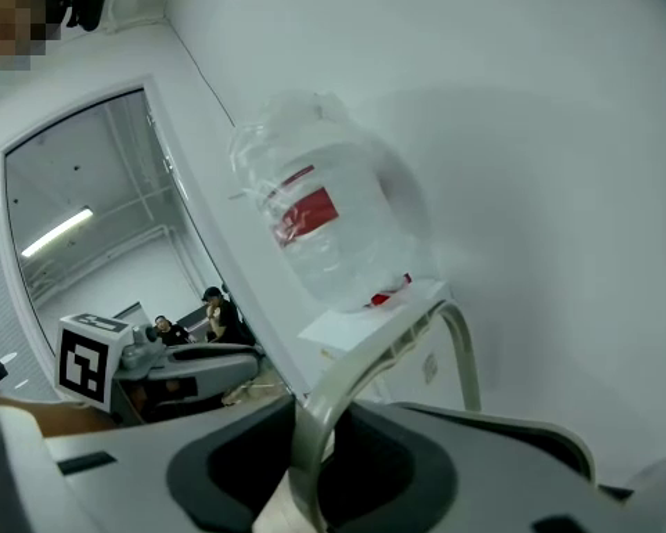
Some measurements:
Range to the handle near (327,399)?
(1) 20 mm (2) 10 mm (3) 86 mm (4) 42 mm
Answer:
3
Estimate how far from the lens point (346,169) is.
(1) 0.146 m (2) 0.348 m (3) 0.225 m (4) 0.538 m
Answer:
2
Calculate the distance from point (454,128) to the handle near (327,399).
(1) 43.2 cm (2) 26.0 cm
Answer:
1
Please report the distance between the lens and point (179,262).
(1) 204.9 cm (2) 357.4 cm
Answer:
2
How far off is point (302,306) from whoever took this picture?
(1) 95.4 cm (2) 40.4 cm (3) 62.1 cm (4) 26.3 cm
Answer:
1
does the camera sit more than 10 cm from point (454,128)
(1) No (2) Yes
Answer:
2
